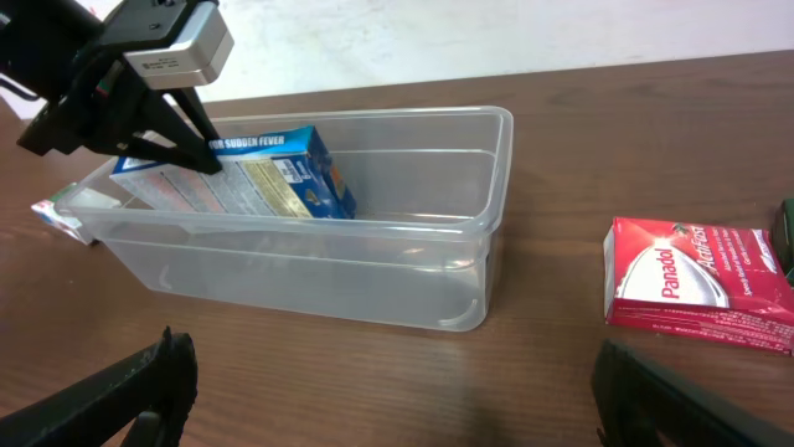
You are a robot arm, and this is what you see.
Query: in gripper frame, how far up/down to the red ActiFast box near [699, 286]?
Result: down 5.1 cm
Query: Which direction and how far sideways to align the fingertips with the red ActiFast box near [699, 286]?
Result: right 16.6 cm
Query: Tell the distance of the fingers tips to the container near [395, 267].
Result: about 11.8 cm
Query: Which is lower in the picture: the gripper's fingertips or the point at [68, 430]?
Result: the point at [68, 430]
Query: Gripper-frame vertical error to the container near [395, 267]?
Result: down 3.9 cm
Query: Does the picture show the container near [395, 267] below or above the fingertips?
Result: above
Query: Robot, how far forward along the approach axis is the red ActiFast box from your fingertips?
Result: about 11.2 cm
